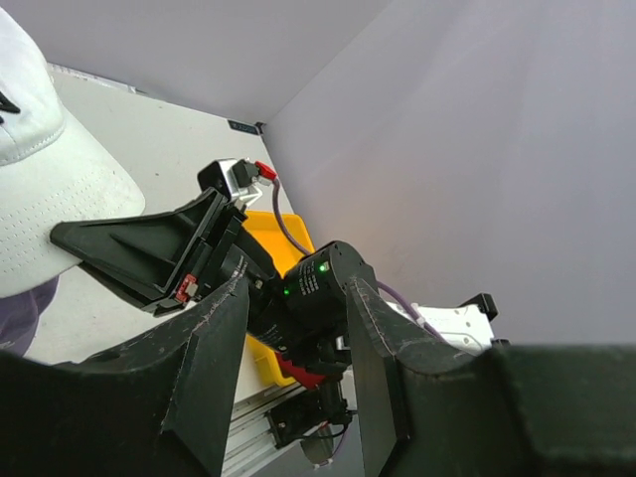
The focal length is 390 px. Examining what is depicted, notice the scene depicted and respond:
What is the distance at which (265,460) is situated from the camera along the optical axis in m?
0.68

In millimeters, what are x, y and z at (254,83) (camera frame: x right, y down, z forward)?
(-149, -422, 1038)

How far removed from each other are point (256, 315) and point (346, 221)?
0.75 metres

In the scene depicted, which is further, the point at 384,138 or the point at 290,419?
the point at 384,138

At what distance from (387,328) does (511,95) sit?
0.85m

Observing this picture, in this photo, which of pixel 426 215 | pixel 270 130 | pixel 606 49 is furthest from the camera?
pixel 270 130

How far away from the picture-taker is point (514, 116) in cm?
77.9

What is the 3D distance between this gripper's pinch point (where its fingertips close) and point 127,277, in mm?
162

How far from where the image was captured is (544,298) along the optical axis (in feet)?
2.50

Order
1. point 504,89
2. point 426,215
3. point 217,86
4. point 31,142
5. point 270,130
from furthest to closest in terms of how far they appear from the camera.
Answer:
point 270,130 → point 217,86 → point 426,215 → point 504,89 → point 31,142

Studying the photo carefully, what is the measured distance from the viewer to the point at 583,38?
0.70m

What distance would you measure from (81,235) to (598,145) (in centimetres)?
82.0

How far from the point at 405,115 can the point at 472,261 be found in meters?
0.38

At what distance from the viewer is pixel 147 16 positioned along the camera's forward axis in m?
0.75

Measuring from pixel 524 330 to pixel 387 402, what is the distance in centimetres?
84.5

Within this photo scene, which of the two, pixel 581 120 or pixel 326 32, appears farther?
pixel 326 32

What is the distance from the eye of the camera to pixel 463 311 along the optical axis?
1.517 feet

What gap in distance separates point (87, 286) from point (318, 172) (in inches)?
26.50

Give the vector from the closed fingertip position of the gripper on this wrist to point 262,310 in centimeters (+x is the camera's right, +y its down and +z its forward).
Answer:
(-3.4, 4.0, 17.3)

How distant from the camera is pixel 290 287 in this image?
315 mm

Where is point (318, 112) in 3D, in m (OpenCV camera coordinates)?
(0.022, -0.364, 1.097)

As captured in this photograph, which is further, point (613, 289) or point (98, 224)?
point (613, 289)

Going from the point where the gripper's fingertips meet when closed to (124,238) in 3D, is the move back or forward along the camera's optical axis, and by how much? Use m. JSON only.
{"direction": "forward", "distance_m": 0.119}

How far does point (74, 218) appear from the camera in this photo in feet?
0.85

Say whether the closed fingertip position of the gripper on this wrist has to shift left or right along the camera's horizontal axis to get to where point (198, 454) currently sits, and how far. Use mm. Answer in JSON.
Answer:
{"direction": "left", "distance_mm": 21}

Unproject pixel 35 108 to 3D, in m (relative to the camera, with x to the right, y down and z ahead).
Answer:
(-0.179, -0.087, 0.250)

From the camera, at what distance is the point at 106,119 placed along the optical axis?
0.79 meters
